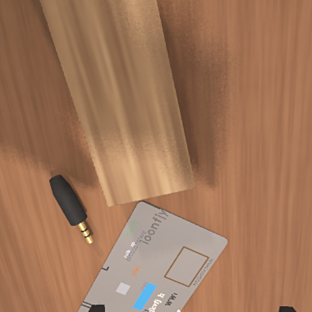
Where along the depth axis is the block seen at (118, 78), counting from the camera?
Options: 68 mm | 118 mm | 39 mm
118 mm
Along the viewing direction, how far away is the plug seen at (69, 204)?
Options: 264 mm | 47 mm | 148 mm | 83 mm
148 mm
Is the spot at pixel (203, 41) farther from the camera than the card seen at (152, 272), or is it the other way around?
Options: the card seen at (152, 272) | the spot at pixel (203, 41)
the card seen at (152, 272)
Please compute the straight-line distance between the block seen at (118, 78) and the card seen at (152, 272).
Options: 51 mm | 109 mm | 233 mm | 499 mm
109 mm
Compute the depth of the spot at pixel (21, 43) in camera coordinates.
Options: 252 mm | 134 mm
134 mm
For this image, determine the depth of the spot at pixel (85, 39).
Options: 249 mm | 114 mm
114 mm
Give me the range from the camera to the spot at pixel (24, 309).
Options: 180 mm | 90 mm
180 mm
